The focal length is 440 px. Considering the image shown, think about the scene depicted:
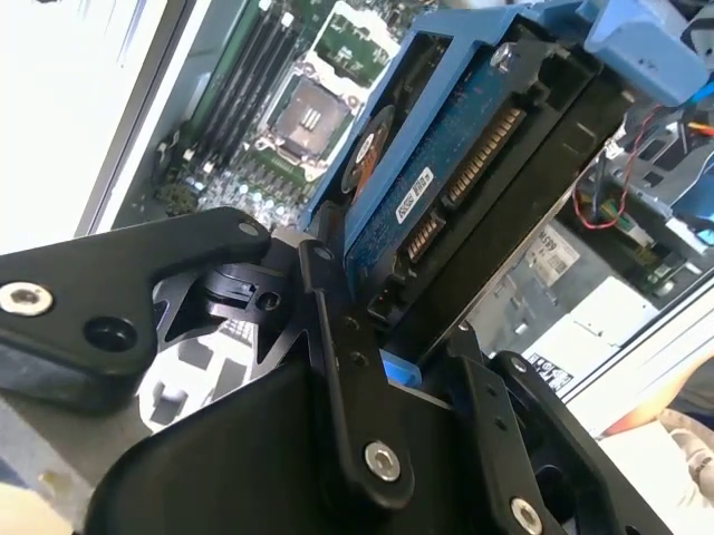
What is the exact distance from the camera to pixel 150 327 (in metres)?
0.071

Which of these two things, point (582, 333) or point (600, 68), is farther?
point (582, 333)

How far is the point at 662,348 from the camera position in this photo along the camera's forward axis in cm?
37.1

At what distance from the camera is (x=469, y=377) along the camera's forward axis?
10.0cm

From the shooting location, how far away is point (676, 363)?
380 mm

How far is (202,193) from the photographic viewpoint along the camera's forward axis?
1.485 ft

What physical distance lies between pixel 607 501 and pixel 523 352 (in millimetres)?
307

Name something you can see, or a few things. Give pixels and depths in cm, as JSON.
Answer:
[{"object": "disk", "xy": [447, 167], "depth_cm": 10.4}]

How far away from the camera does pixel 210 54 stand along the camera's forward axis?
1.182 feet

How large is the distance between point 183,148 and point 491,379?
1.311 ft

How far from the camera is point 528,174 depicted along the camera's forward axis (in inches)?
3.72

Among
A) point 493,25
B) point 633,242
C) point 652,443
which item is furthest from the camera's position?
point 652,443

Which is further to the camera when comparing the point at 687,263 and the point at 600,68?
the point at 687,263

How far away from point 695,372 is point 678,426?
0.177m

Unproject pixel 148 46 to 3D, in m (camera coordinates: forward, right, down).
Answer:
(0.253, -0.119, -0.127)

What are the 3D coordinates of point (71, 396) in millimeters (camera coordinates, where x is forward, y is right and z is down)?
(62, -40, 19)

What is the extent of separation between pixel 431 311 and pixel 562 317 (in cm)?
28.8

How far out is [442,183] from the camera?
0.103 metres
